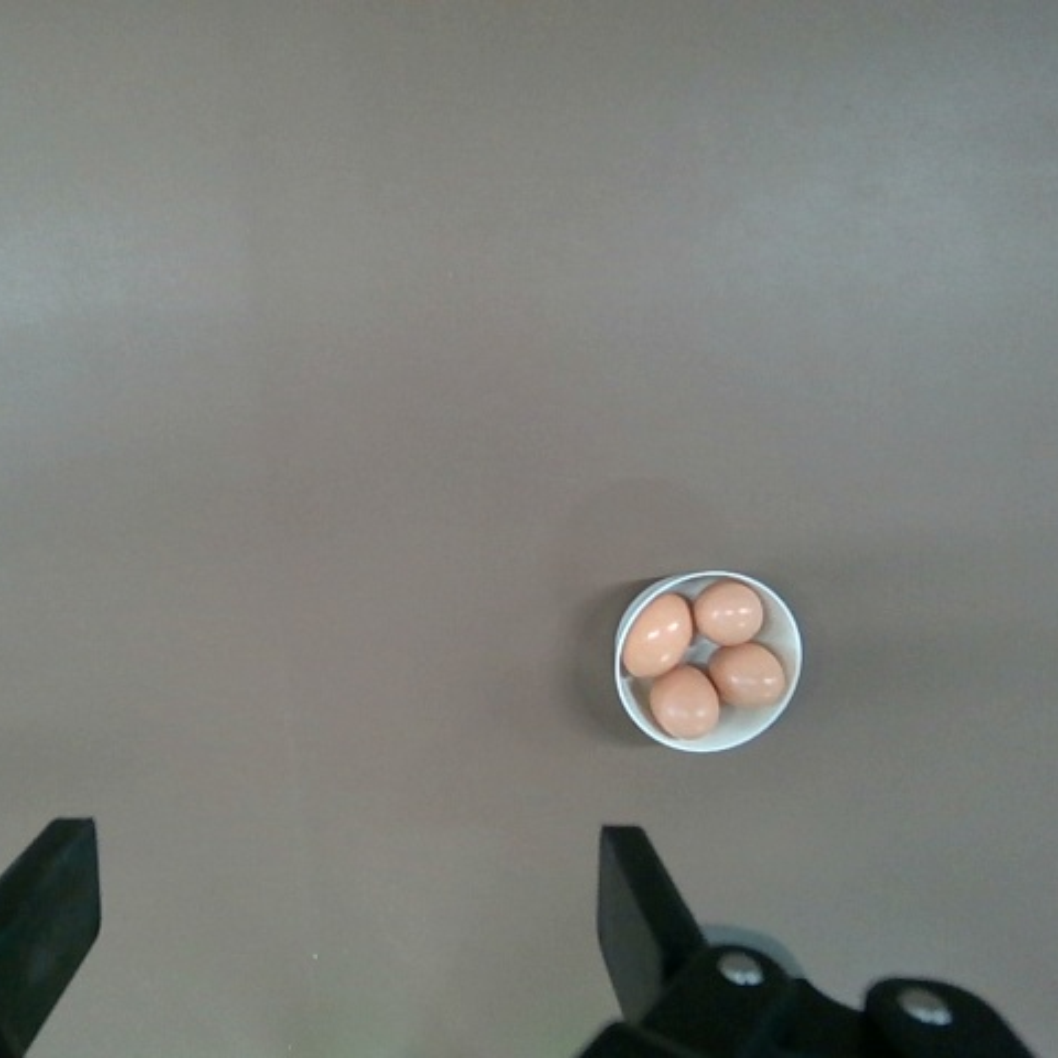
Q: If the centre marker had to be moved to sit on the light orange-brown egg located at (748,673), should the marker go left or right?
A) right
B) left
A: A
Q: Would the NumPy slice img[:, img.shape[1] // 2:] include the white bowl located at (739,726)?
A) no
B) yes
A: B
